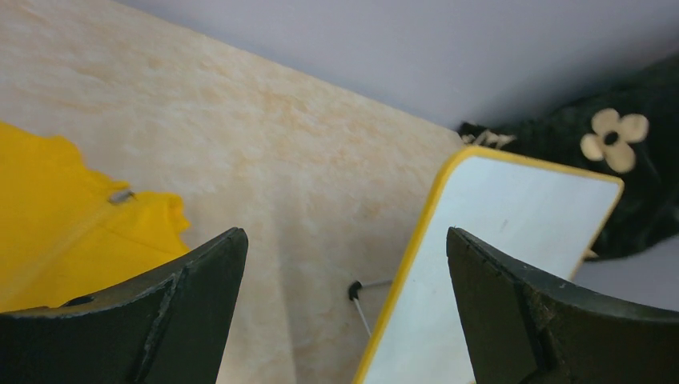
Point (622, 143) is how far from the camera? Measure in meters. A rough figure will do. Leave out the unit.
0.57
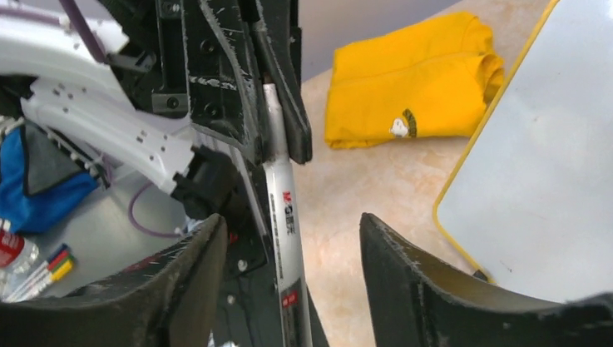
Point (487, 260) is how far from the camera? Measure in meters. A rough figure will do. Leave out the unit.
0.38
